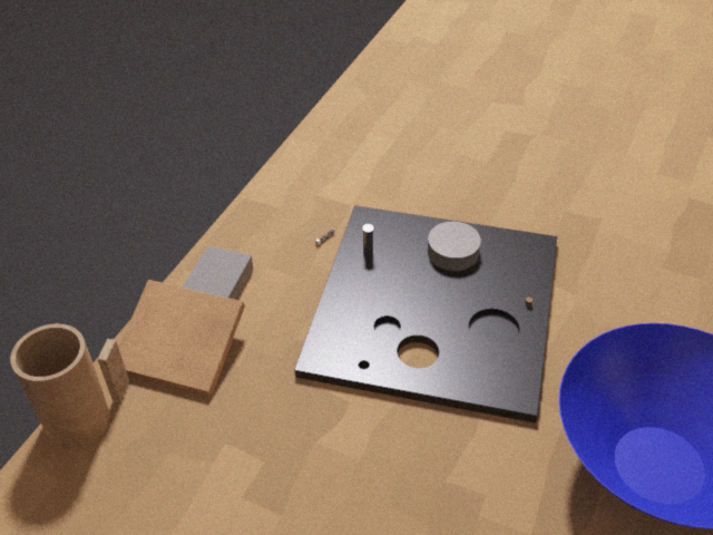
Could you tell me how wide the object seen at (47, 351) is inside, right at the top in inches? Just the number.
1.9
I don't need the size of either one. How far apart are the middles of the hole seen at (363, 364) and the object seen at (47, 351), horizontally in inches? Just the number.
9.5
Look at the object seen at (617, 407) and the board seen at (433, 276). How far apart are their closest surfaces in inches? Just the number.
1.6
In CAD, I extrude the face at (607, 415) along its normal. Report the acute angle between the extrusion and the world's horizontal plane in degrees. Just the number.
43
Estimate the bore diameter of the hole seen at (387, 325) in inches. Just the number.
1.0
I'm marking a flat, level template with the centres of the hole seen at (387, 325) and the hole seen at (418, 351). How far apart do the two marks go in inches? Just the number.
1.5
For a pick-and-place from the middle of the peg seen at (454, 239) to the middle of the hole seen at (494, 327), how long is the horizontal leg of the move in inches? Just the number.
3.9
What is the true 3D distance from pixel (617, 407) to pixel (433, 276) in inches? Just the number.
8.1
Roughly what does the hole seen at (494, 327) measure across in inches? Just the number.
1.8
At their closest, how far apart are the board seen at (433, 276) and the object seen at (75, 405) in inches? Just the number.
6.1
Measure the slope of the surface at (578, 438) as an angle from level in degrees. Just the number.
53
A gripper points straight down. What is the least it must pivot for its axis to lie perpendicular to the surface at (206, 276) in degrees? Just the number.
0
